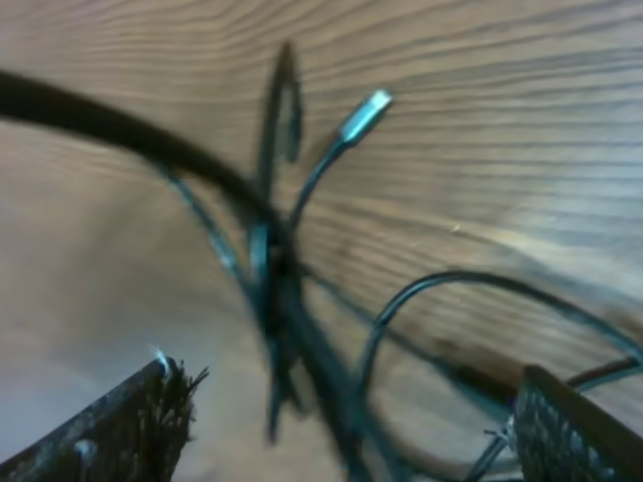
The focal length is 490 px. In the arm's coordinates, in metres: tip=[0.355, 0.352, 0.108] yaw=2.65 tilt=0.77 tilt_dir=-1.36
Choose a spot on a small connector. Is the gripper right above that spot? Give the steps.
Small connector: pixel (360, 123)
Spot straight below the gripper: (515, 330)
Error right in the picture ≈ -0.072 m
Error up in the picture ≈ 0.094 m
Picture right, in the arm's axes = (cos(yaw), sin(yaw)) = (cos(2.65), sin(2.65)) = (-0.882, 0.472)
Picture up, in the arm's axes = (-sin(yaw), cos(yaw)) = (-0.472, -0.882)
Move = error right · picture right + error up · picture up = -0.072 · (-0.882, 0.472) + 0.094 · (-0.472, -0.882) = (0.019, -0.117) m
New position = tip + move = (0.355, 0.352) + (0.019, -0.117) = (0.374, 0.235) m
Length of the move = √(0.019² + (-0.117)²) = 0.119 m
Lined up (within 0.02 m)? 0.119 ≥ 0.02, so no
